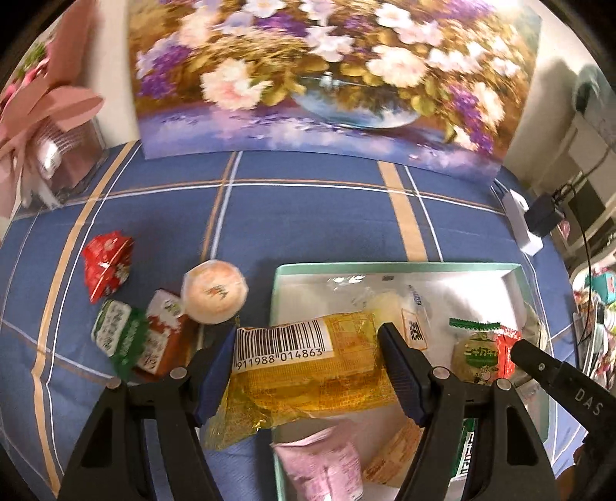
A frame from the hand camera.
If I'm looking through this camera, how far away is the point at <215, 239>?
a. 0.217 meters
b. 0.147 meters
a
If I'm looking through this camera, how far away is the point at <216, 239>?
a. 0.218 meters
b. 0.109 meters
a
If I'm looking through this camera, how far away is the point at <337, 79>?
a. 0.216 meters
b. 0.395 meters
a
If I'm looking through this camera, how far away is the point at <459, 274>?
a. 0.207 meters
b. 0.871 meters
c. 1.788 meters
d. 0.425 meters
a
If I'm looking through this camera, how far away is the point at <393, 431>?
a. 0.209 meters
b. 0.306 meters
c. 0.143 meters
c
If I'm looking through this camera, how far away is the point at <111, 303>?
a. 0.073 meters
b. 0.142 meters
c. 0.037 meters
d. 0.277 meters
b
